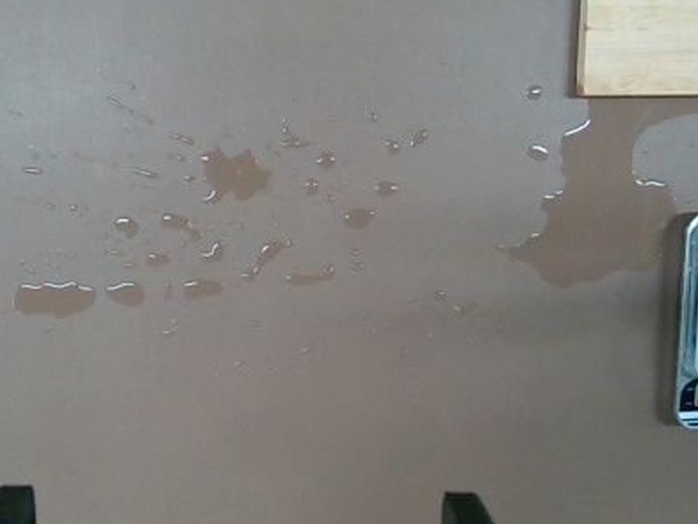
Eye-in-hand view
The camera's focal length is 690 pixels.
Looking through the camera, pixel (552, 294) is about 65.3 cm away.
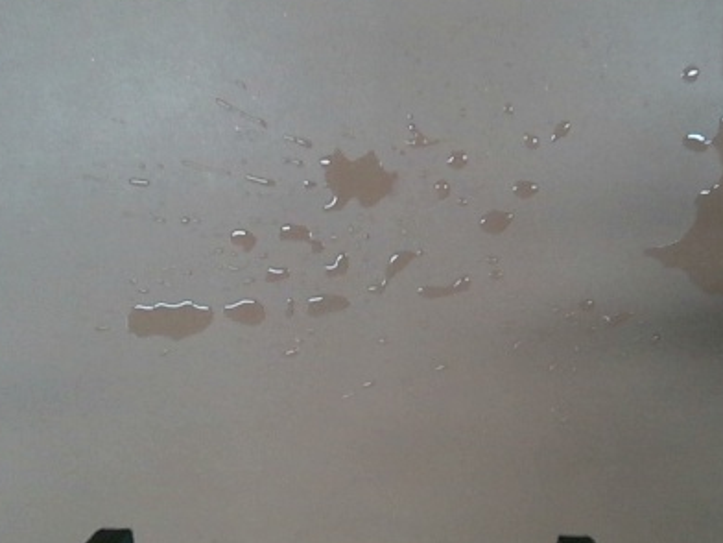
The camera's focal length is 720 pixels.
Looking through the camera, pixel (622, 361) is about 59.1 cm away.
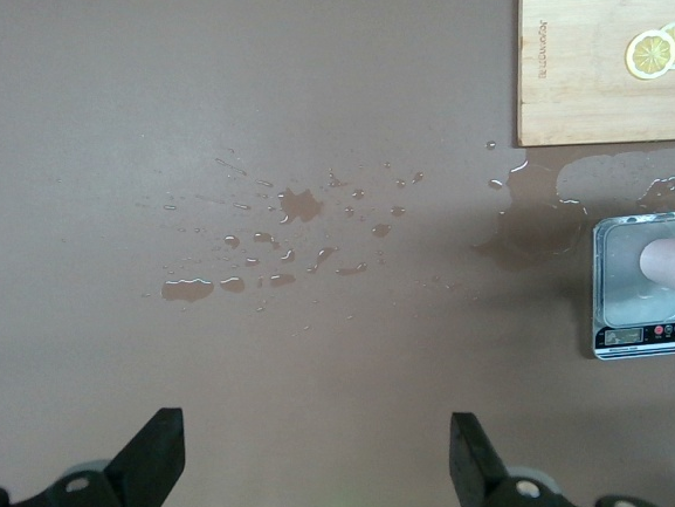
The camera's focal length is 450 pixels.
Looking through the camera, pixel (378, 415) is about 66.5 cm away.
